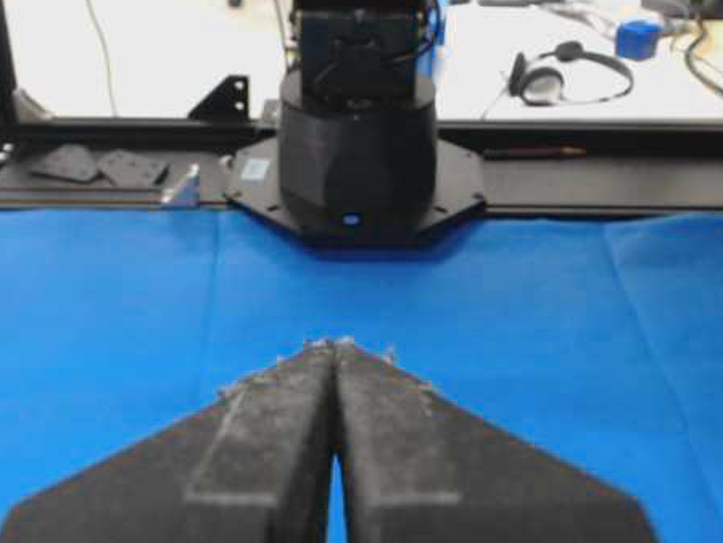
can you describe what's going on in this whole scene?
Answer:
a dark two-fingered gripper points out over a table covered with a blue cloth, and the cloth is empty. across from it, a black robot base is mounted on a plate by a dark frame. behind that there's a white surface with a headset, some cables and a small blue object.
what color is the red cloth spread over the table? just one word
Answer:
blue
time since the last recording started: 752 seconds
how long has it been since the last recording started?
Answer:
752 seconds
Of the spot at (537, 350) and the black frame rail at (644, 137), which lies nearer to the camera?
Answer:
the spot at (537, 350)
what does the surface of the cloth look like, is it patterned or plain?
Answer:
it's plain with a few faint crease lines running across it.
Compute the depth of the spot at (598, 303) in camera coordinates.
Answer:
~24.8in
